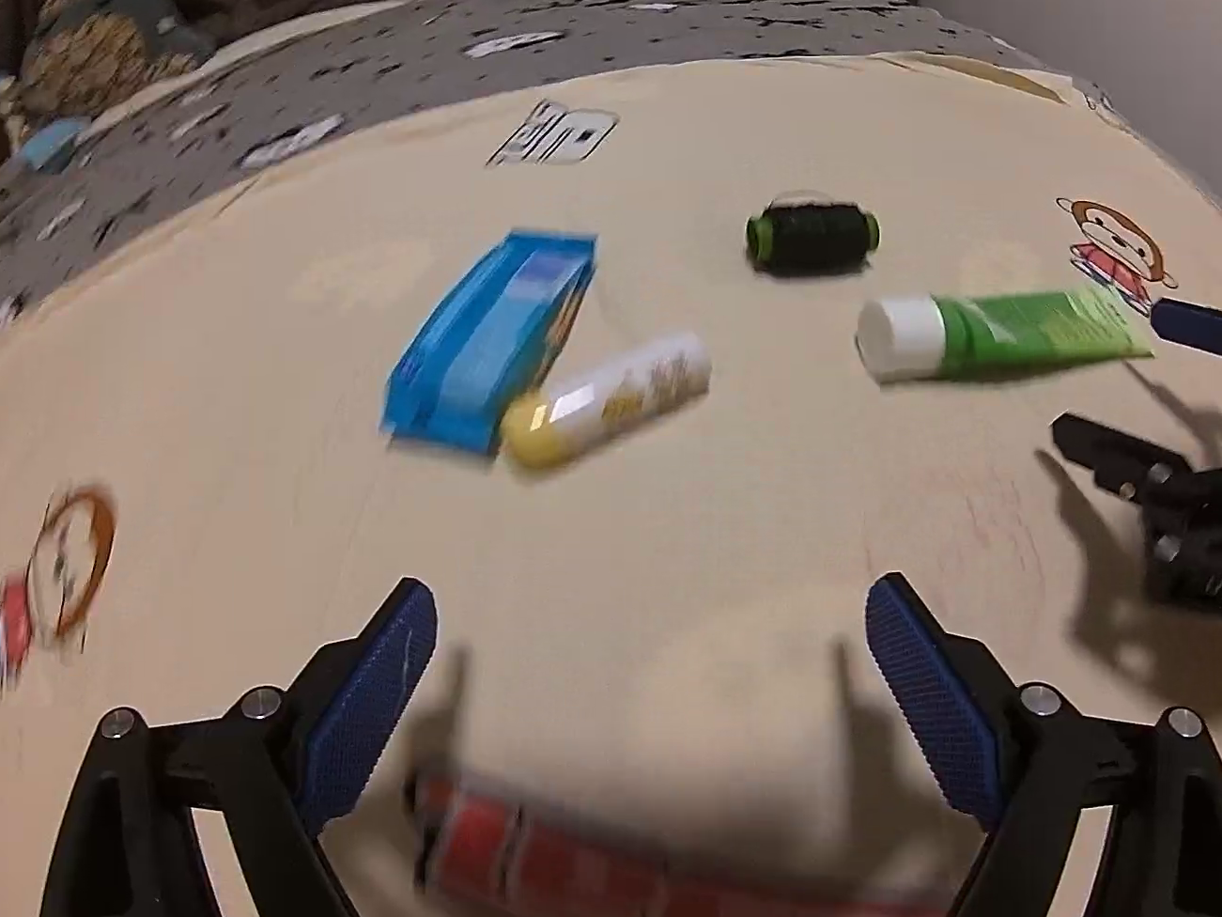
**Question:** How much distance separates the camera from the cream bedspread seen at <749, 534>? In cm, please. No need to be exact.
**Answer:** roughly 15 cm

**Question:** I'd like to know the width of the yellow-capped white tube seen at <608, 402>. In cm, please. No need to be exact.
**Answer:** roughly 2 cm

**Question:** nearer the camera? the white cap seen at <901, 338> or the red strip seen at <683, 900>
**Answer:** the red strip

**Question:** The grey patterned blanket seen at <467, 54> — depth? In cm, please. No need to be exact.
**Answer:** roughly 43 cm

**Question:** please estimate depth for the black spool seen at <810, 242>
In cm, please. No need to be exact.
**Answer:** roughly 21 cm

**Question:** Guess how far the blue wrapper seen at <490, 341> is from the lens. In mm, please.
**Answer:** roughly 175 mm

